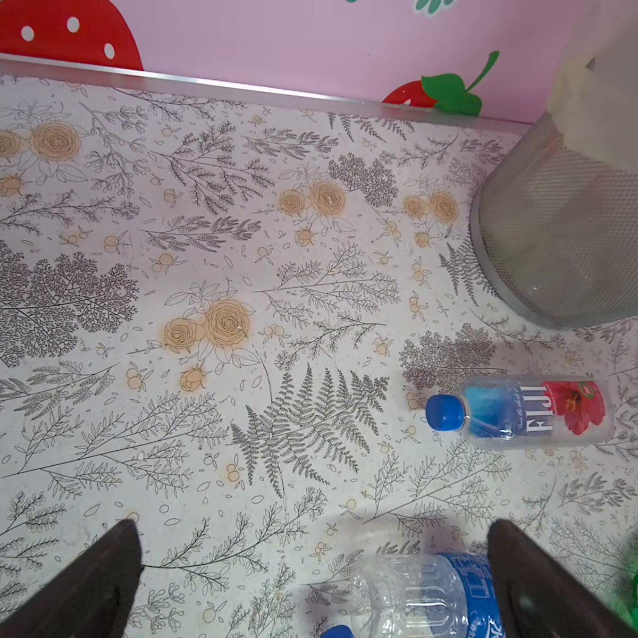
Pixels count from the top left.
The bottle @ (x=504, y=410) is located 10.3 inches from the end effector's fingertips.
